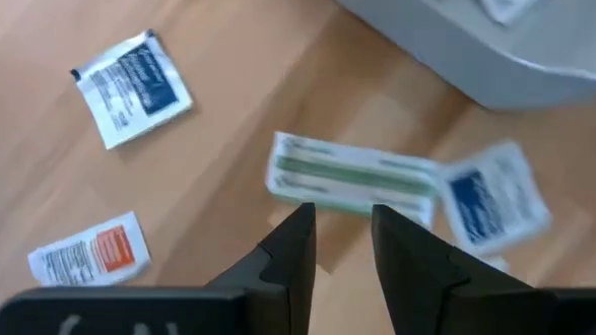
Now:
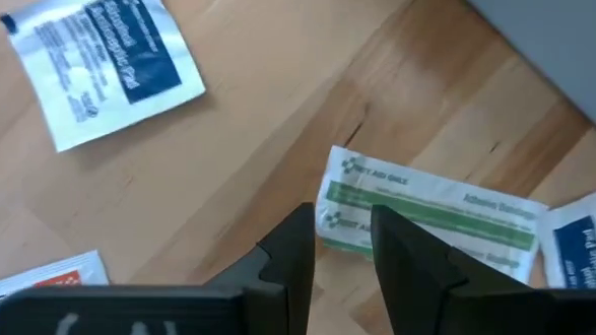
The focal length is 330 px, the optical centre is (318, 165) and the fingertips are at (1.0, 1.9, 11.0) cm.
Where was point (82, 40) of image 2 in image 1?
[117, 79]
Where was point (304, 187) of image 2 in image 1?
[261, 162]
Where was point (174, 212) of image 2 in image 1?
[179, 183]
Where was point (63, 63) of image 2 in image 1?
[107, 95]
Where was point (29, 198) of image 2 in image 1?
[91, 181]
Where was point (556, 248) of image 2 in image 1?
[453, 195]
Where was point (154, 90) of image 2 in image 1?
[161, 106]
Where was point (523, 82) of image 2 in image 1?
[416, 75]
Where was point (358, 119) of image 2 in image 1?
[296, 112]
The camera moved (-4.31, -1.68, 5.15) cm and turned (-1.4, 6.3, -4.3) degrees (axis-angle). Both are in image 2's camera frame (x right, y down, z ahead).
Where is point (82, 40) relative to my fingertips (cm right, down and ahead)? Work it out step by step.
In image 1: (117, 79)
Lens distortion: small
With the camera's turn undone = (117, 79) rotated by (1.4, -6.3, 4.3) degrees = (70, 46)
Shift in x = 70 - 82 = -12 px
Pixels from centre = 70 - 318 = -248 px
Depth = (focal length * move right - pixels from centre * move ahead) / shift = (330 * (-4.31) - (-248) * 5.15) / (-12) = (-1422.3 - (-1277.2)) / (-12) = -145.1 / (-12) = 12.1 cm
Right of the camera: about -8.8 cm
Down from the camera: about -4.7 cm
Offset = (right, down, depth) - fingertips = (-8.8, -4.7, 12.1) - (1.0, 1.9, 11.0) = (-9.8, -6.6, 1.1) cm
Would the fingertips close on that exact spot? no
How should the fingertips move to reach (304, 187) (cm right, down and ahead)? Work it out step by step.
In image 1: (261, 162)
Lens distortion: small
With the camera's turn undone = (261, 162) rotated by (1.4, -6.3, 4.3) degrees = (223, 148)
Shift in x = 223 - 304 = -81 px
Pixels from centre = 223 - 318 = -95 px
Depth = (focal length * move right - pixels from centre * move ahead) / shift = (330 * (-4.31) - (-95) * 5.15) / (-81) = (-1422.3 - (-489.25)) / (-81) = -933.05 / (-81) = 11.5 cm
Right of the camera = (x - centre x) * depth / focal length = (304 - 318) * 11.5 / 330 = -0.5 cm
Down from the camera = (y - centre y) * depth / focal length = (187 - 165) * 11.5 / 330 = 0.8 cm
Offset = (right, down, depth) - fingertips = (-0.5, 0.8, 11.5) - (1.0, 1.9, 11.0) = (-1.5, -1.1, 0.5) cm
Would the fingertips close on that exact spot? maybe
